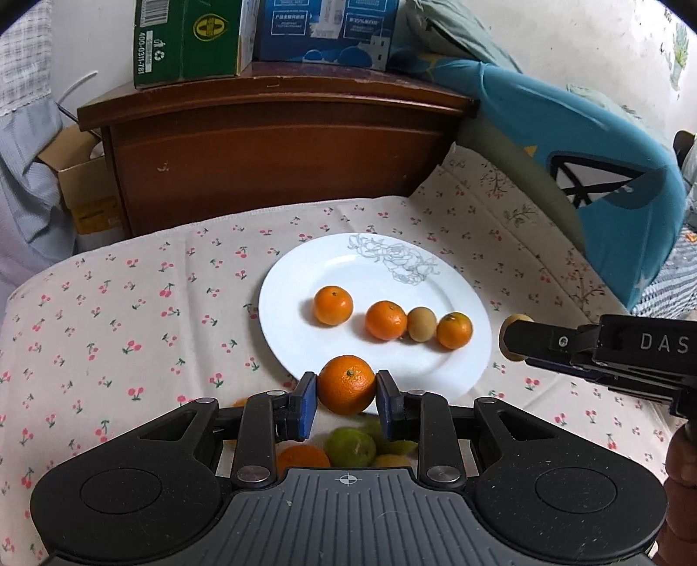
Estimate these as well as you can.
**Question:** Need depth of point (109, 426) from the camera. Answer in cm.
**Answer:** 17.4 cm.

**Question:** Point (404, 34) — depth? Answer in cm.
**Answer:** 46.8 cm.

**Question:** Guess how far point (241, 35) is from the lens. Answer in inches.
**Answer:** 9.2 in.

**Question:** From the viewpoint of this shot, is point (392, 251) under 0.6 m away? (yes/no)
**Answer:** Yes.

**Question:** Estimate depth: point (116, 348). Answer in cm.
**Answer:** 21.8 cm.

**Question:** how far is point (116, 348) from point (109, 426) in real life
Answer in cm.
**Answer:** 7.1 cm.

